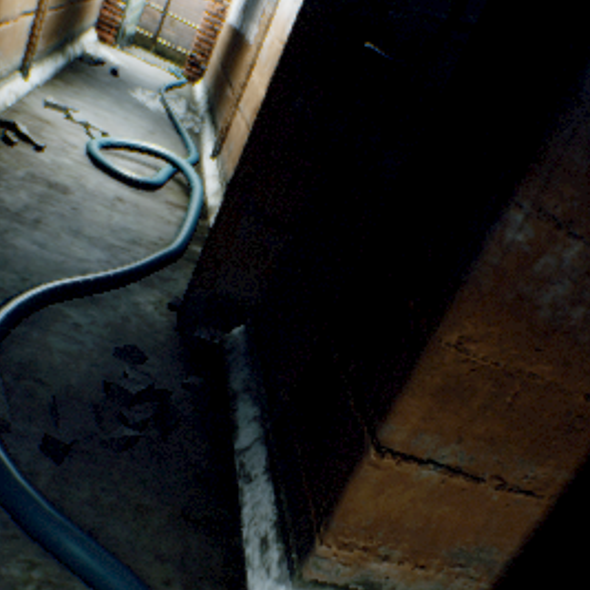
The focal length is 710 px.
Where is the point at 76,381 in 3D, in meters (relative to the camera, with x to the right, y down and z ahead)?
(-0.78, 0.32, 2.55)

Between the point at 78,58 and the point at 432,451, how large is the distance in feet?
27.8

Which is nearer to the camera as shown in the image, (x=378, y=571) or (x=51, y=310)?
(x=378, y=571)

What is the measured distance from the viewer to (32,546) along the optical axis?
177 centimetres

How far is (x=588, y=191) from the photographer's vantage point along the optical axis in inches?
59.2

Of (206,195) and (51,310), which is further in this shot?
(206,195)

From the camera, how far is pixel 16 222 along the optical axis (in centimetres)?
364

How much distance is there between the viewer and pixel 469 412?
1.69m

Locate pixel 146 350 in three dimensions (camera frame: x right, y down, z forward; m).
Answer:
(-0.62, 0.25, 2.99)

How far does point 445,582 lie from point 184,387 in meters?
1.33

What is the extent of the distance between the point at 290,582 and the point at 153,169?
4.45m

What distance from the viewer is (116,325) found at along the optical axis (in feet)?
10.1

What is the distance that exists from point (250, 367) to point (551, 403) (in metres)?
1.48

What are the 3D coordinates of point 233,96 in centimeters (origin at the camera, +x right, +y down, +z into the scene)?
(-57, -185, 700)

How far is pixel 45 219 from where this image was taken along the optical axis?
3830 millimetres

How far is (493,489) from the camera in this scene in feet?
5.88

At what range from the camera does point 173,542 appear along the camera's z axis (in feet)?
6.54

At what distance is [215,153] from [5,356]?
424 centimetres

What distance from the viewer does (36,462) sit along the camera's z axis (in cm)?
207

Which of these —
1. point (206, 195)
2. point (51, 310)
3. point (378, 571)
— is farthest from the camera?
point (206, 195)

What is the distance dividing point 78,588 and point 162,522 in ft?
1.23

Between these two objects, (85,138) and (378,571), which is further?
(85,138)

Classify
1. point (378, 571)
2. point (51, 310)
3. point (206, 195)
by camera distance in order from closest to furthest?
1. point (378, 571)
2. point (51, 310)
3. point (206, 195)
